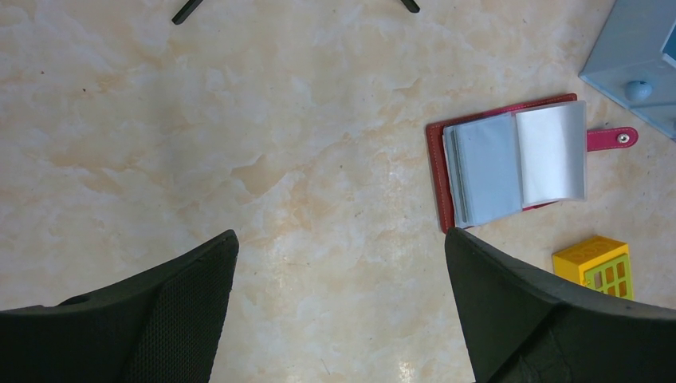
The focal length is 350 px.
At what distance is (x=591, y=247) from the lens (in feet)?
1.176

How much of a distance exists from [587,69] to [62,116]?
452 mm

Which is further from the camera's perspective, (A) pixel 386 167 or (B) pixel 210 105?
(A) pixel 386 167

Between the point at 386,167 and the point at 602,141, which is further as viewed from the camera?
the point at 602,141

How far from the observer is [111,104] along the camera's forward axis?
0.246m

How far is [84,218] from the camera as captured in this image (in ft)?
0.829

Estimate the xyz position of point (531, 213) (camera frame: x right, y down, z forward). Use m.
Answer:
(0.192, 0.022, 0.350)

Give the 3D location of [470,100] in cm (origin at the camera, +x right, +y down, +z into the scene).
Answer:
(11.6, -8.4, 31.4)

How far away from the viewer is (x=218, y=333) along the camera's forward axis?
0.124 m

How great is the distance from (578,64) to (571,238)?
17.9 cm

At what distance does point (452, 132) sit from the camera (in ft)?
0.985

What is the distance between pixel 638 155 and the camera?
0.373 metres

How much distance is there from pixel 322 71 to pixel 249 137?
3.13 inches

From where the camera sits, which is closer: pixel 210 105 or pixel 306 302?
pixel 210 105

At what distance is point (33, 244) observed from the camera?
0.247 m

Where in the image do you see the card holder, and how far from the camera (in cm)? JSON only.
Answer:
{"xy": [510, 167], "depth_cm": 31.7}

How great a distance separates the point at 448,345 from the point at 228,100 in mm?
313

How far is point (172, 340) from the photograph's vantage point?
9.0 centimetres
